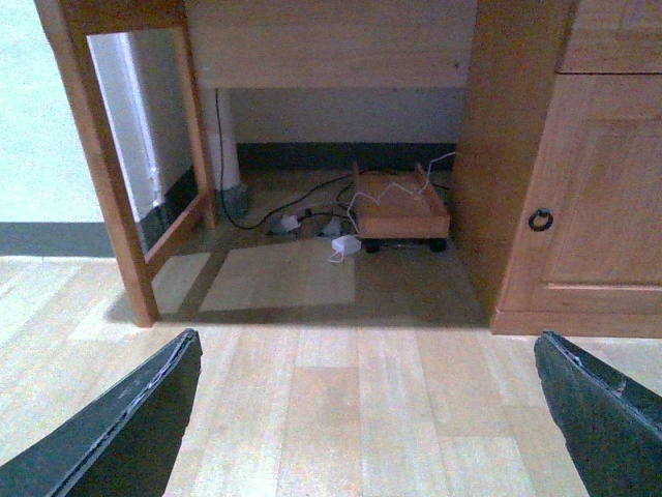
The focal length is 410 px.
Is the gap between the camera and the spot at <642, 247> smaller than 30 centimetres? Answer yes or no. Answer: No
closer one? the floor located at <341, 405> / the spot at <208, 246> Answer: The floor located at <341, 405>
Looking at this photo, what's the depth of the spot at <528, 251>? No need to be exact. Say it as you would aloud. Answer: Seventy-seven centimetres
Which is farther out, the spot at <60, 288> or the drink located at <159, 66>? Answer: Can't see any drink
